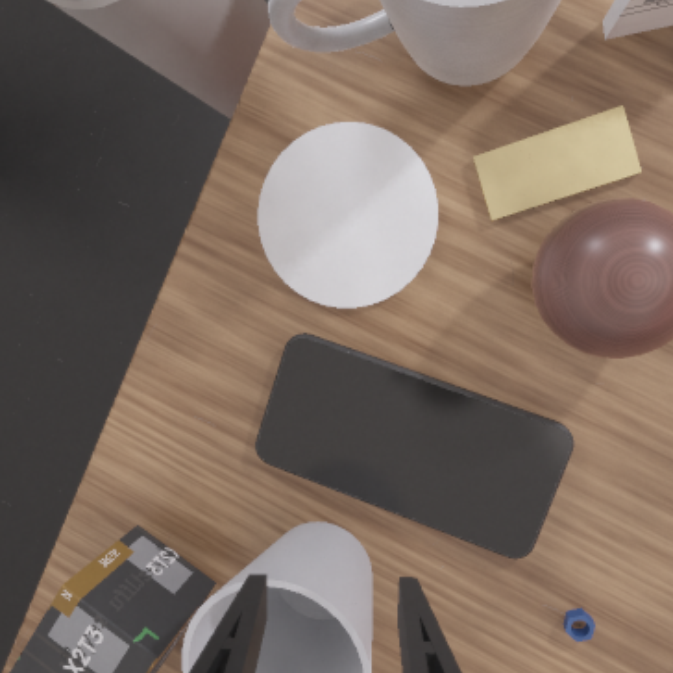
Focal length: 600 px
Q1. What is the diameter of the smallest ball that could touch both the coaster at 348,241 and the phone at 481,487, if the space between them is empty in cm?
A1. 1.7

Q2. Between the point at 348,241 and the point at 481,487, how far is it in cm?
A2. 13.8

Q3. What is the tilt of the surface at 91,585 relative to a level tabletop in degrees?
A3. 90

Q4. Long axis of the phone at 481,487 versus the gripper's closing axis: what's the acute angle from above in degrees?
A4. 17

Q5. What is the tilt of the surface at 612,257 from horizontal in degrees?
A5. 21

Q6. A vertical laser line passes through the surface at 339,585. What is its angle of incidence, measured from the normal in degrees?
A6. 82

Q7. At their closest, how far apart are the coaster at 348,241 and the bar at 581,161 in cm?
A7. 2.1

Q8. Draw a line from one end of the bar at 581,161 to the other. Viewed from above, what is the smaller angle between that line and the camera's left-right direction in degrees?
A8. 18

